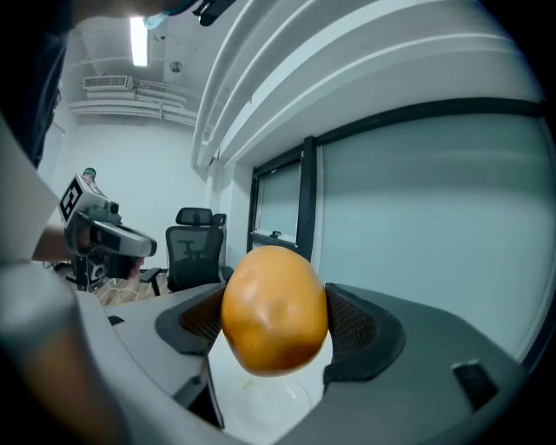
nearer to lens (pixel (240, 160) / pixel (214, 193)) ... Pixel (240, 160).
viewer distance to pixel (236, 180) ... 5.2ft.
camera-to-pixel (208, 257) distance ... 3.7ft.
estimated depth of pixel (171, 149) ... 6.2ft.
pixel (322, 267) depth estimate ... 3.0ft.
pixel (383, 275) range from camera ... 1.9ft.
